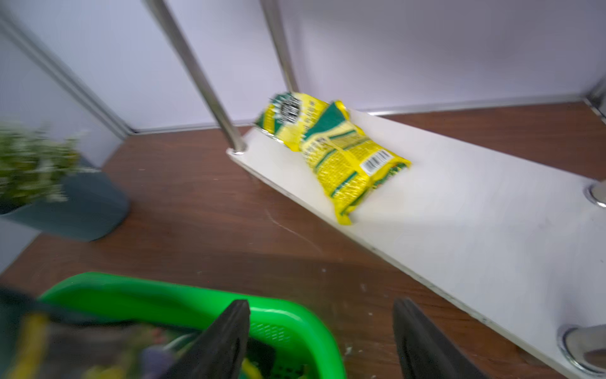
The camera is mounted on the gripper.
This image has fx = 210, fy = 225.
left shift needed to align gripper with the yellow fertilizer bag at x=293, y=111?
yes

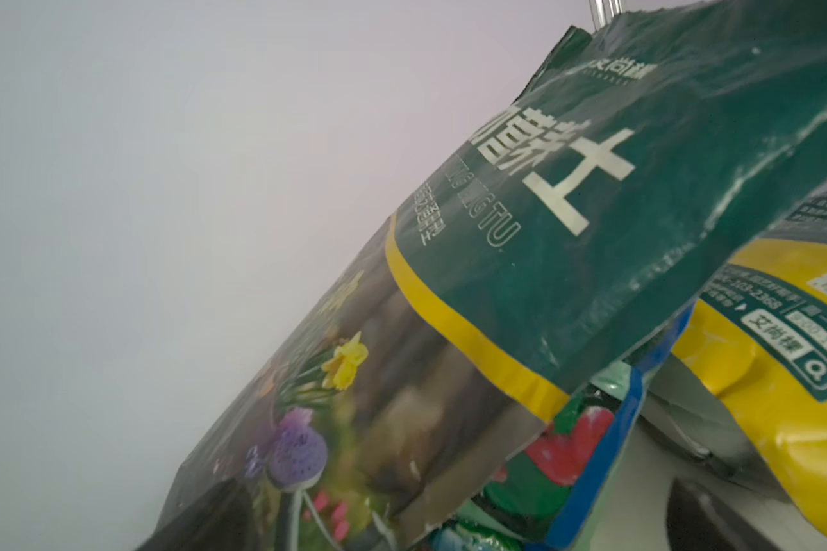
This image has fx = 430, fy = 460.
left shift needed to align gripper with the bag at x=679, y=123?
no

